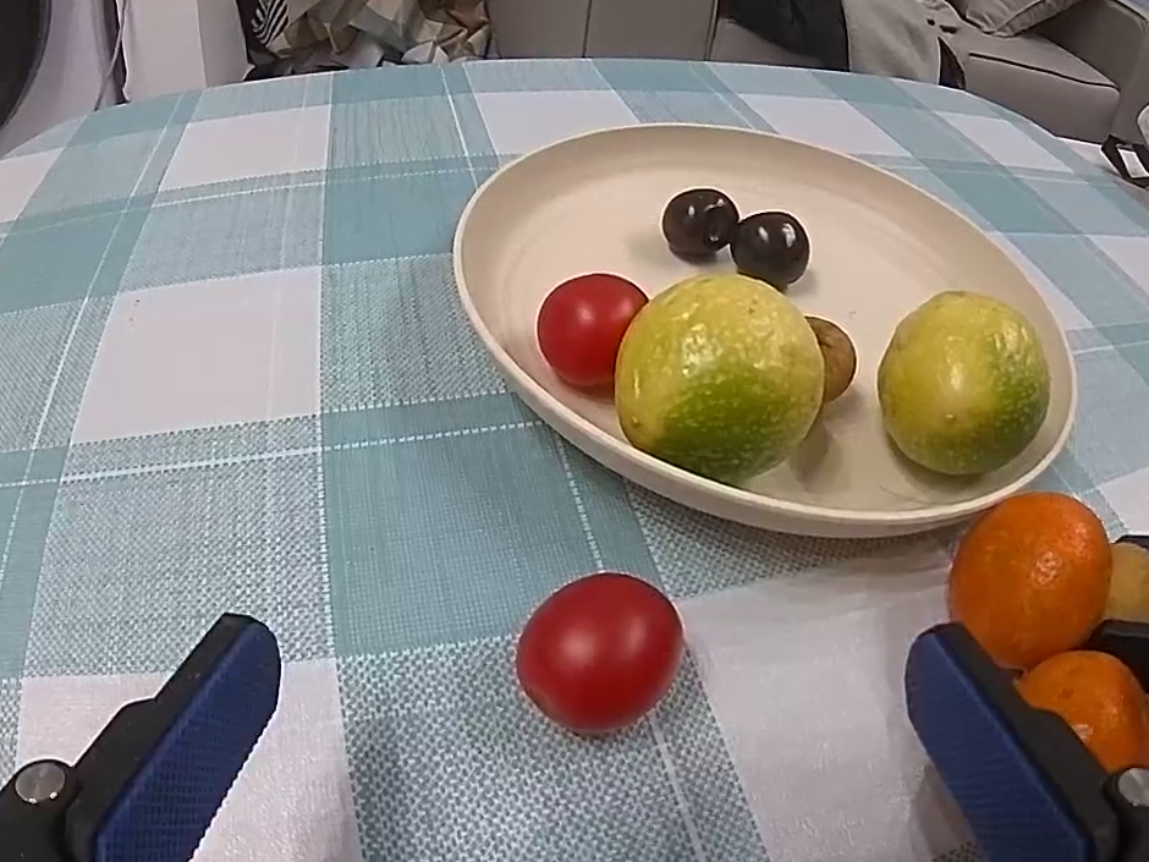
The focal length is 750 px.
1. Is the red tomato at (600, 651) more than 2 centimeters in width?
yes
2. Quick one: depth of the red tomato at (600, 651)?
I'd estimate 12.5 centimeters.
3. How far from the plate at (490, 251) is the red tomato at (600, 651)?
Around 13.9 centimeters, point to point.
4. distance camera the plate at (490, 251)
It's 22.6 centimeters away.
